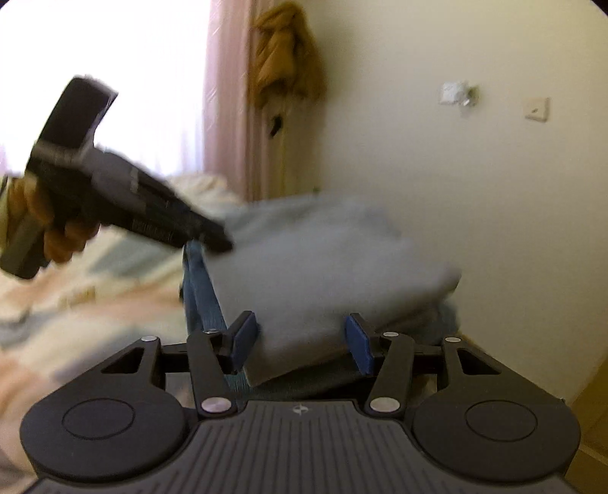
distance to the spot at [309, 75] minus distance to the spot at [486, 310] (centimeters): 49
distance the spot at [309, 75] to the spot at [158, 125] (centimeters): 101
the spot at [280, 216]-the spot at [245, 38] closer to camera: spot at [280, 216]
